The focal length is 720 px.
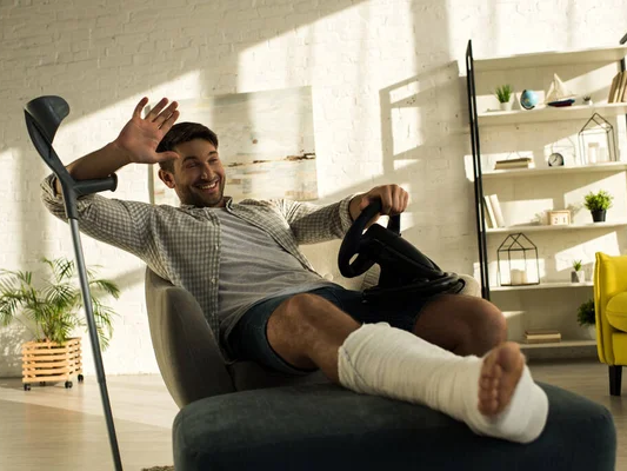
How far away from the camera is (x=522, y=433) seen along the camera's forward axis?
43.3 inches

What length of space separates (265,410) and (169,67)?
4.41 meters

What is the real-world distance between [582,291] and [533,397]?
400cm

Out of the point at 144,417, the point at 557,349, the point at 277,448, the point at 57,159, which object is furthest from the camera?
the point at 557,349

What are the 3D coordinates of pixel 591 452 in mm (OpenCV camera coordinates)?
(447, 349, 1163)

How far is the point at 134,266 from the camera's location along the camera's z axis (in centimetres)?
524

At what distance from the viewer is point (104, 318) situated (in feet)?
16.5

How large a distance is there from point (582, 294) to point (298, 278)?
3.34 m

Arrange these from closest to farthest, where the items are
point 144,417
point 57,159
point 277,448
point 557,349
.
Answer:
point 277,448
point 57,159
point 144,417
point 557,349

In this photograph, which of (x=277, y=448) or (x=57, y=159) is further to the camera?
(x=57, y=159)

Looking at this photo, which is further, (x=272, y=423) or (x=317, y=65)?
(x=317, y=65)

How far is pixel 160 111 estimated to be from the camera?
1879 mm

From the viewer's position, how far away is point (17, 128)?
542 cm

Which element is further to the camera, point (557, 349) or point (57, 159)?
point (557, 349)

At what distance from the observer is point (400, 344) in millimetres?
1225

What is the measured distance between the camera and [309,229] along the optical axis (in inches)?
88.1

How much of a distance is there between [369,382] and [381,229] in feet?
1.83

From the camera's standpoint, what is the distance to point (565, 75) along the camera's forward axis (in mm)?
4849

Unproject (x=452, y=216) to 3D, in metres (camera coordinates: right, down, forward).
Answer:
(0.95, -0.13, 4.91)

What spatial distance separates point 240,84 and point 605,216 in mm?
2631

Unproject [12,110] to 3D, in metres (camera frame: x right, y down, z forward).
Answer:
(-2.27, -0.95, 5.42)

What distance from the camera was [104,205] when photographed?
6.29 ft

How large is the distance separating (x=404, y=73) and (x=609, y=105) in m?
1.36
